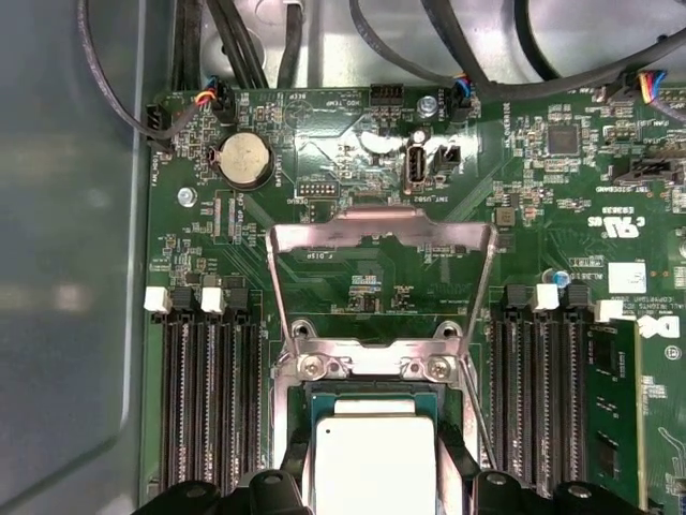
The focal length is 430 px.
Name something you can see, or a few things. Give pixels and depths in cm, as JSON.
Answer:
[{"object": "cpu cover", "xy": [323, 224], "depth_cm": 16.1}, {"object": "coin battery", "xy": [241, 161], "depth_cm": 16.2}]

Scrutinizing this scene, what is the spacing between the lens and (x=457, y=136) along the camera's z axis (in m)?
0.16

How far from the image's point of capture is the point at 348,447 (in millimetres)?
146

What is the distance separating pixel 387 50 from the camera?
0.13m

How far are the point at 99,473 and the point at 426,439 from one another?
0.11m

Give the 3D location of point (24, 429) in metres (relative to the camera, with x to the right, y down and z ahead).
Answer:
(-0.084, 0.044, 0.111)

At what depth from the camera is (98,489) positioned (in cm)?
14.1

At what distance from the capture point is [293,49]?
18.4 centimetres

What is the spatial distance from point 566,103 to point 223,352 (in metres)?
0.16

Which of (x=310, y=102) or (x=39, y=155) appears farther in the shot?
(x=310, y=102)

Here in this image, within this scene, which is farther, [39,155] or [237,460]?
[237,460]

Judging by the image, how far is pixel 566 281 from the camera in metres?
0.15

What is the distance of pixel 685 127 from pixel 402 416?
0.15 meters

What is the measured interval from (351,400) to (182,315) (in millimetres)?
67

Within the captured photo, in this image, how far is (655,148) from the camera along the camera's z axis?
0.525 feet

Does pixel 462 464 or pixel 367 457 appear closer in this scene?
pixel 462 464

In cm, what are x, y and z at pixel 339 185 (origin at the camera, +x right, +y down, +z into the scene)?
(-0.1, -3.1, 16.6)

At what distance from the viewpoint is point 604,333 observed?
0.14 m
